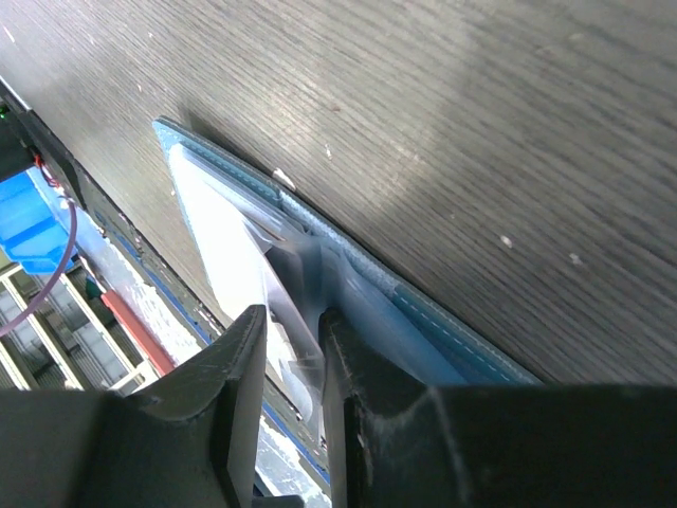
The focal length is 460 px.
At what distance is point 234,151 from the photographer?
142mm

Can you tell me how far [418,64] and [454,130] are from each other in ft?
0.040

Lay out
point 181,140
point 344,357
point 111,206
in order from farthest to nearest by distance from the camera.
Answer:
1. point 111,206
2. point 181,140
3. point 344,357

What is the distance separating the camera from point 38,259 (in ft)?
2.754

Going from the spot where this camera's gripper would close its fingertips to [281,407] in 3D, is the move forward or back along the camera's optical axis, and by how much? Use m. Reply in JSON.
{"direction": "forward", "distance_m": 0.162}

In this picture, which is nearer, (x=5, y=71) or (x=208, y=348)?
(x=208, y=348)

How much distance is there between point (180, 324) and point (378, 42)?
0.388 meters

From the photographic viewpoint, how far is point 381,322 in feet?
0.391

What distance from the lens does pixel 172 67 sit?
13.9cm

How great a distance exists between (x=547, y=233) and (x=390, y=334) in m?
0.052

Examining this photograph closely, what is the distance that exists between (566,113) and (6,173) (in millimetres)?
506

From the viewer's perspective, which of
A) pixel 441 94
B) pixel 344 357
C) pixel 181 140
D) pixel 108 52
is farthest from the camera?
pixel 108 52

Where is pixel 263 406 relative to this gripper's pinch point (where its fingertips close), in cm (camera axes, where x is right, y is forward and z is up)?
(-4.2, 20.0, -9.8)

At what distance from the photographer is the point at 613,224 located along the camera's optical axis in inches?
2.68

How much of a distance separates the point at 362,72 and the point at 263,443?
438 millimetres

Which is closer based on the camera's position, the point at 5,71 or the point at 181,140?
the point at 181,140

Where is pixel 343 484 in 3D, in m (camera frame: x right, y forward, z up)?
(0.001, 0.075, -0.038)

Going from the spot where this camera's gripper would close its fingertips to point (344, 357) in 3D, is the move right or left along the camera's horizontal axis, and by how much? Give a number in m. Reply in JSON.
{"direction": "right", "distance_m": 0.017}

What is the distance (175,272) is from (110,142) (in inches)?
4.32

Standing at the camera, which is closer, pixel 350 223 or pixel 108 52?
pixel 350 223

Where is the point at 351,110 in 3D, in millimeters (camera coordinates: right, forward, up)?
(2, 93, 29)

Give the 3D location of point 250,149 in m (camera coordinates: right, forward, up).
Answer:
(-0.026, 0.133, 0.031)

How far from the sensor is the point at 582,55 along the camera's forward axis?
58mm

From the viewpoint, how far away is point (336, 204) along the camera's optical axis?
0.117m

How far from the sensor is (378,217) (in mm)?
107

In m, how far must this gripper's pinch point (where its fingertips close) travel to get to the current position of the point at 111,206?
0.272

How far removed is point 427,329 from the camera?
0.113 m
